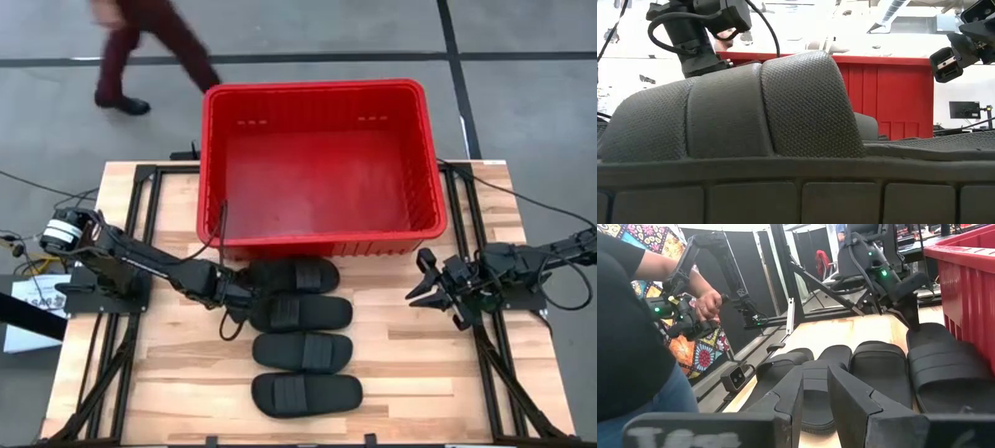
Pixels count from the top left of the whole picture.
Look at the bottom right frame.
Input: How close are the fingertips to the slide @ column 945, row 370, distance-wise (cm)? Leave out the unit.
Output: 27.7
